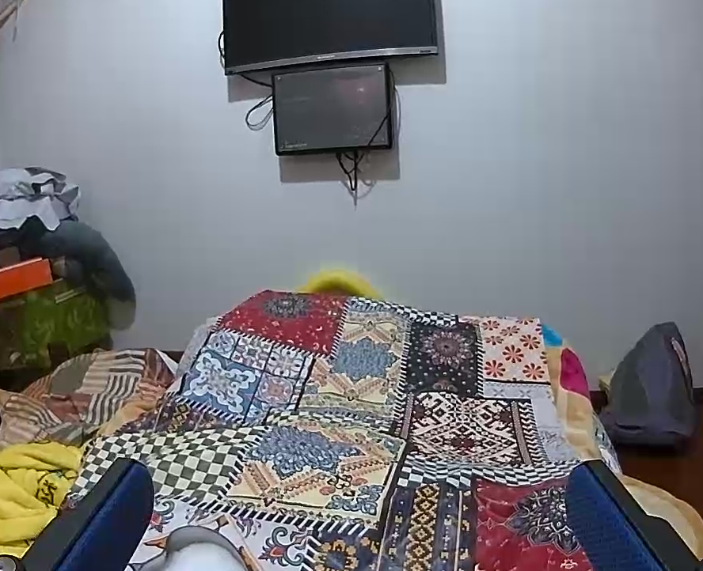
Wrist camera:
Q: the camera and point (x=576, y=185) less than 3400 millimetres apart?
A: yes
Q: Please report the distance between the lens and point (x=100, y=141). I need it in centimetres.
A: From the viewpoint of this photo, point (x=100, y=141) is 174.8 centimetres away.
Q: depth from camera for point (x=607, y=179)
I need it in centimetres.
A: Looking through the camera, point (x=607, y=179) is about 145.9 centimetres away.
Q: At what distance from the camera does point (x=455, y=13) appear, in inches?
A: Looking through the camera, point (x=455, y=13) is about 55.9 inches away.
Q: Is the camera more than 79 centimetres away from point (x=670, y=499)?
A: no
